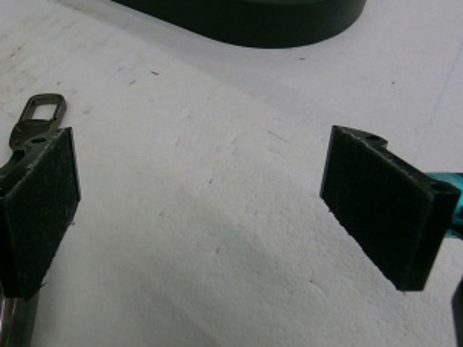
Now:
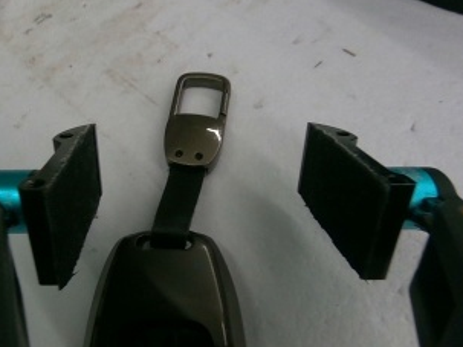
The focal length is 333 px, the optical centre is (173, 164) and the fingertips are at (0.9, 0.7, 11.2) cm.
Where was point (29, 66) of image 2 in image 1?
out of view
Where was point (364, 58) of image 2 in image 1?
[164, 76]
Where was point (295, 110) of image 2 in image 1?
[112, 113]
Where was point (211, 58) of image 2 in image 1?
[59, 85]
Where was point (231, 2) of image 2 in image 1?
[79, 47]
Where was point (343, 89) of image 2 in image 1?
[146, 96]
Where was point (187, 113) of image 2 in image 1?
[31, 120]
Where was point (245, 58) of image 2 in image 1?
[82, 83]
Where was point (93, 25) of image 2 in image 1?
out of view
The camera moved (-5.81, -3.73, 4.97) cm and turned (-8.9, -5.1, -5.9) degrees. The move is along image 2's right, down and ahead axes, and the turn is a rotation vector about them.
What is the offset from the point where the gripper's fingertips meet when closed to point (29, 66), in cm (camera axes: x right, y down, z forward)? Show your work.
Match in image 1: out of view, so can't triangulate
Estimated depth ≈ 14.2 cm
Right of the camera = (x − centre x) × depth ÷ focal length = (29 − 173) × 14.2 ÷ 333 = -6.1 cm
Down from the camera = (y − centre y) × depth ÷ focal length = (66 − 164) × 14.2 ÷ 333 = -4.2 cm
From the fingertips = (right, down, depth) − fingertips = (-6.1, -4.2, 14.2) − (0.9, 0.7, 11.2) = (-7.0, -4.9, 3.0) cm
Would closing now pinch that exact spot? no
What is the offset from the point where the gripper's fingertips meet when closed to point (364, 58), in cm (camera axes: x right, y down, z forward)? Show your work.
Match in image 1: (164, 76)
Lens distortion: small
Corrected for the turn = (164, 76) rotated by (8.9, 5.1, 5.9) degrees = (206, 19)
Shift in x = 206 − 364 = -158 px
Pixels from centre = 206 − 173 = 33 px
Depth = (focal length × move right − pixels from centre × move ahead) ÷ shift = (333 × (-5.81) − 33 × 4.97) ÷ (-158) = (-1934.73 − 164.01) ÷ (-158) = -2098.74 ÷ (-158) = 13.3 cm
Right of the camera = (x − centre x) × depth ÷ focal length = (364 − 173) × 13.3 ÷ 333 = 7.6 cm
Down from the camera = (y − centre y) × depth ÷ focal length = (58 − 164) × 13.3 ÷ 333 = -4.2 cm
From the fingertips = (right, down, depth) − fingertips = (7.6, -4.2, 13.3) − (0.9, 0.7, 11.2) = (6.7, -4.9, 2.1) cm
Would closing now pinch that exact spot? no
